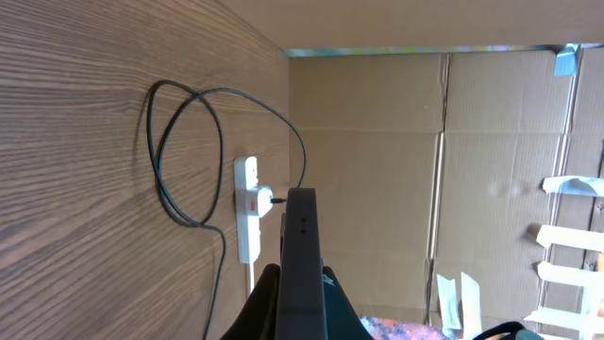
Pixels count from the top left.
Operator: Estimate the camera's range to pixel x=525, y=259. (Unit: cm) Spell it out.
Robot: eighty-seven centimetres
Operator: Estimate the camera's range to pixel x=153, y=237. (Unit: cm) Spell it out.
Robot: thirty-five centimetres
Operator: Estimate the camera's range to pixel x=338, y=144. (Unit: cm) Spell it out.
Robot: ninety-two centimetres
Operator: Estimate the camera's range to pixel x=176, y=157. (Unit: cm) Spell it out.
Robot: thirty-nine centimetres
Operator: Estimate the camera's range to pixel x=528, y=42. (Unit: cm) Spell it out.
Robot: seventy-two centimetres
